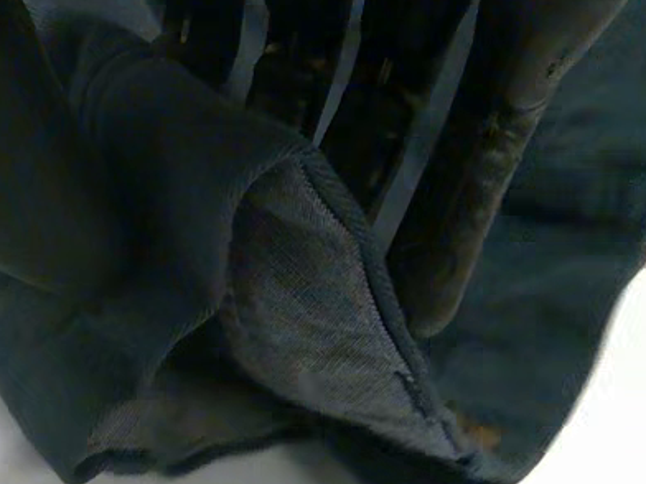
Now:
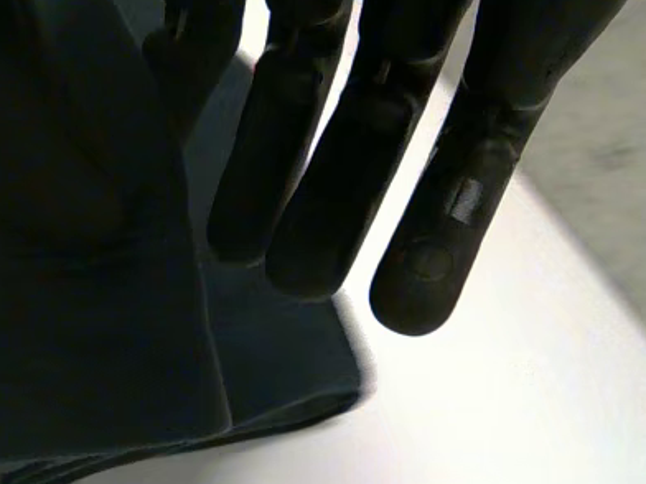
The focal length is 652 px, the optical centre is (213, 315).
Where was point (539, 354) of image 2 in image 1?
[632, 334]
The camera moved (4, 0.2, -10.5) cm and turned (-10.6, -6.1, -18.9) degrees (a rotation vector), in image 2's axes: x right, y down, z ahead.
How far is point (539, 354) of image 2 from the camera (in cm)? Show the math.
In image 1: (632, 334)
Lens distortion: small
Corrected for the turn = (632, 334) rotated by (10.6, 6.1, 18.9) degrees = (721, 369)
Disparity in x = 721 - 539 = 182 px
Pixels from centre = 721 - 213 = 508 px
Depth = (focal length · move right - pixels from centre · move ahead) / disparity = (652 · 4 - 508 · (-10.5)) / 182 = (2608 - (-5334)) / 182 = 7942 / 182 = 43.6 cm
